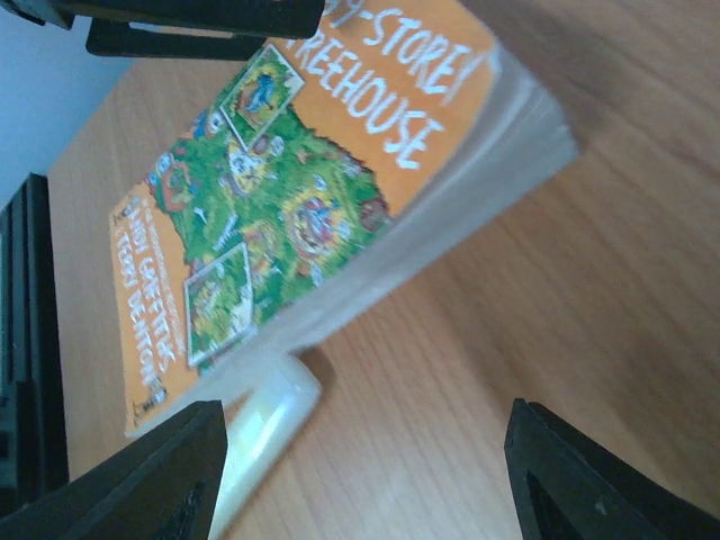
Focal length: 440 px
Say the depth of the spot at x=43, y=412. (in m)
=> 0.291 m
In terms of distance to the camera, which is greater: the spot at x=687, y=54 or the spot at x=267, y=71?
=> the spot at x=267, y=71
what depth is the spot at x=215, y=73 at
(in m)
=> 0.263 m
